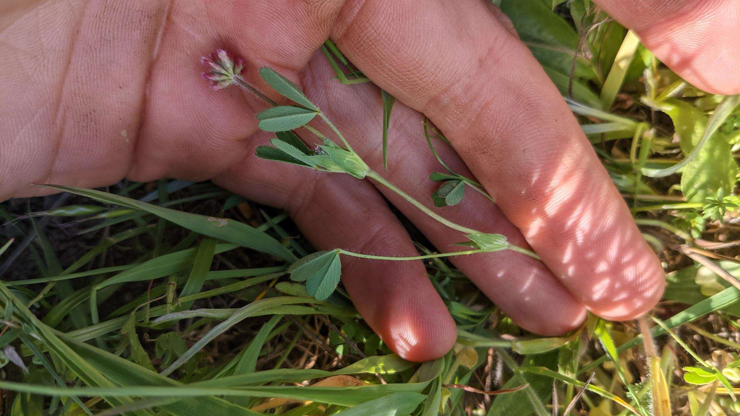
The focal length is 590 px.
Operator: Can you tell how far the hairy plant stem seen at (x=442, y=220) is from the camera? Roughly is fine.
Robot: About 13 centimetres
